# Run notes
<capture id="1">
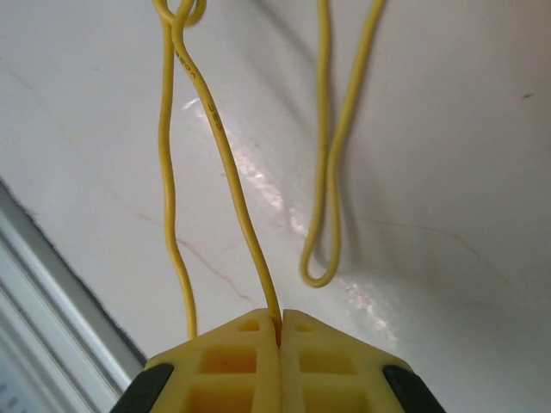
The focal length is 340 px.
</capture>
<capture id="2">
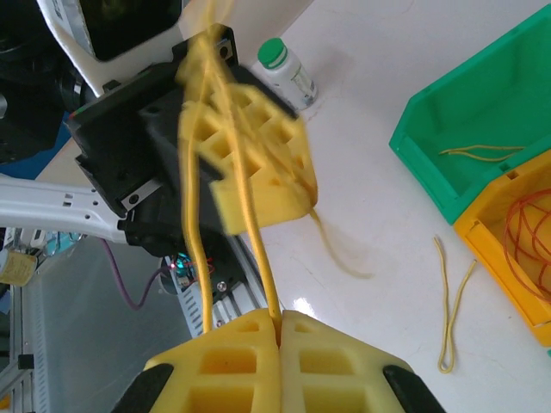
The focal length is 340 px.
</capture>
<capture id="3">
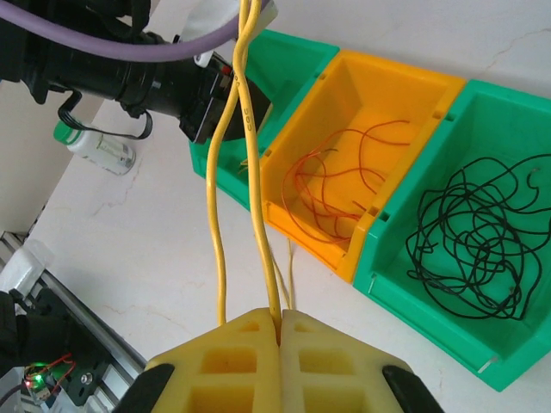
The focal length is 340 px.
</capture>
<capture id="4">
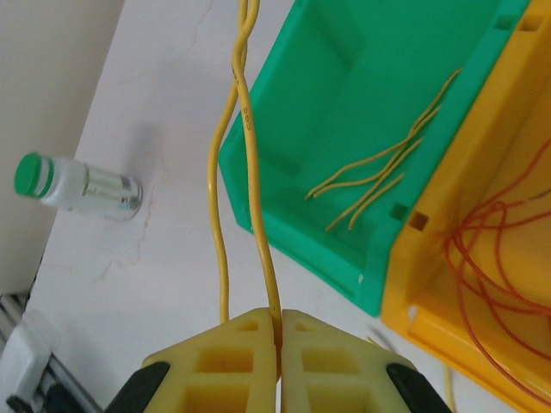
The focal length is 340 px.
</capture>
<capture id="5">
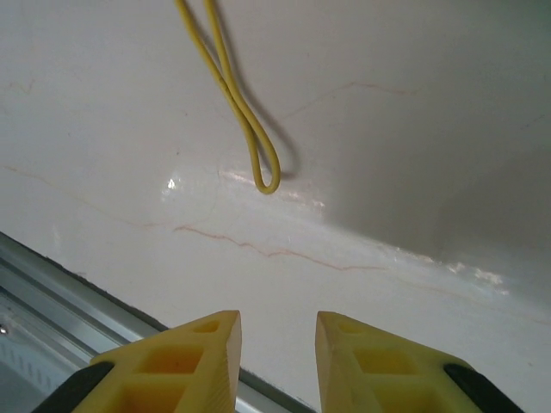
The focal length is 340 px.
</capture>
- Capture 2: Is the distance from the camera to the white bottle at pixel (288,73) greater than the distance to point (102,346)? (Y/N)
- N
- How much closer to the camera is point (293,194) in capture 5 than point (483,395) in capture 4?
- 5.2 cm
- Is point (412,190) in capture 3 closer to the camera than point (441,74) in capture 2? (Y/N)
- Y
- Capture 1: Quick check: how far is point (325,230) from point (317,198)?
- Around 1.1 cm
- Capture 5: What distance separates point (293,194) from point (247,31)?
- Around 6.0 cm
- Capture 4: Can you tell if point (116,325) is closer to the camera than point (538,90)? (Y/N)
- N
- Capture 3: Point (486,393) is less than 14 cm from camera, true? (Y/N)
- N
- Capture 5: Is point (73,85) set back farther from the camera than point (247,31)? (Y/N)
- Y
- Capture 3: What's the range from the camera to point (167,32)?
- Around 62.3 cm
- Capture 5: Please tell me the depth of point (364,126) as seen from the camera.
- Around 11.0 cm
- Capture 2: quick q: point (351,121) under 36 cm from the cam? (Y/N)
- N
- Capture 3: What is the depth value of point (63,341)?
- Around 44.0 cm
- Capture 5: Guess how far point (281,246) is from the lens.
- Around 13.8 cm
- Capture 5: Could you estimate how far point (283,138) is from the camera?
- Around 12.3 cm
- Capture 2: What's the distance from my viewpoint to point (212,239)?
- Around 50.5 cm
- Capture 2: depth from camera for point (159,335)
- Around 51.7 cm
